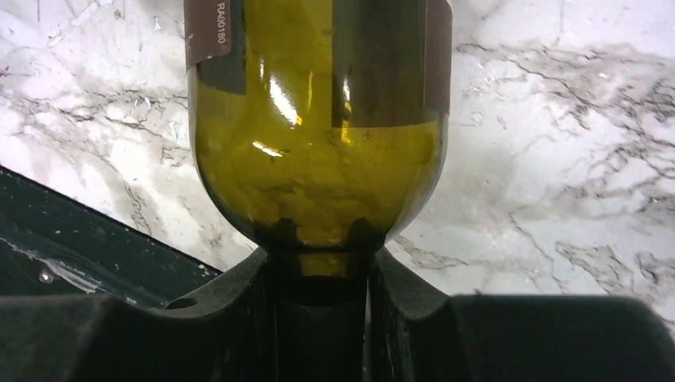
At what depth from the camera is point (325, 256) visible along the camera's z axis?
102 millimetres

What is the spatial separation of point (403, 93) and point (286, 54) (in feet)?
0.101

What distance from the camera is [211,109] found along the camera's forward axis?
94 millimetres

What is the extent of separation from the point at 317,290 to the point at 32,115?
0.293 m

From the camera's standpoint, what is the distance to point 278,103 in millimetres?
86

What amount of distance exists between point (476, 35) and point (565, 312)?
0.185m

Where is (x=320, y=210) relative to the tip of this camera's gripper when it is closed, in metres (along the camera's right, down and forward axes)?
(0.000, -0.014, -0.057)

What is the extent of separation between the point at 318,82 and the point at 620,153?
0.598 feet

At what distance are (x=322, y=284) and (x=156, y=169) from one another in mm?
198

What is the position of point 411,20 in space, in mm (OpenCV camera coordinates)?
(18, -44, 87)

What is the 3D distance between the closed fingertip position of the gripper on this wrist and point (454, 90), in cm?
11.2

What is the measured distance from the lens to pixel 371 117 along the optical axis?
87 millimetres

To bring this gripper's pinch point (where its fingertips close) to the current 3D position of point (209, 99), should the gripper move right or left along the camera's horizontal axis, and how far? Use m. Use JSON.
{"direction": "left", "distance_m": 0.030}

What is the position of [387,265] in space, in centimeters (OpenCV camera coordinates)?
(1.4, 2.1, 10.1)

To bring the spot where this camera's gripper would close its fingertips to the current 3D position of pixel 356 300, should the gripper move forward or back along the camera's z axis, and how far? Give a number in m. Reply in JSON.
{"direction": "back", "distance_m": 0.039}

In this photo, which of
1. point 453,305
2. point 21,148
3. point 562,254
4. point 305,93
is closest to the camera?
point 453,305

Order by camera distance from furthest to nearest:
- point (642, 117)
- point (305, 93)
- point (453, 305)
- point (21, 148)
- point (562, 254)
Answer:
1. point (21, 148)
2. point (562, 254)
3. point (642, 117)
4. point (305, 93)
5. point (453, 305)

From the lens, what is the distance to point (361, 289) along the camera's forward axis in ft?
0.370

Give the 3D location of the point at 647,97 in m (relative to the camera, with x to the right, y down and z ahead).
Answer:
(0.156, -0.048, 0.173)

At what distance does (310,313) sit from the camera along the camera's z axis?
0.105 metres

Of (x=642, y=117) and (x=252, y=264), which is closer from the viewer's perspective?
(x=252, y=264)

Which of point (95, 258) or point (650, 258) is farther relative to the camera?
point (95, 258)

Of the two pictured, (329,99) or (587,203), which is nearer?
(329,99)

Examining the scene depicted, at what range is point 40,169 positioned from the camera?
27.3 centimetres

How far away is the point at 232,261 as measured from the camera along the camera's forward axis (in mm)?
252

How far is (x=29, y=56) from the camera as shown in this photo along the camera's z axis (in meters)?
0.250
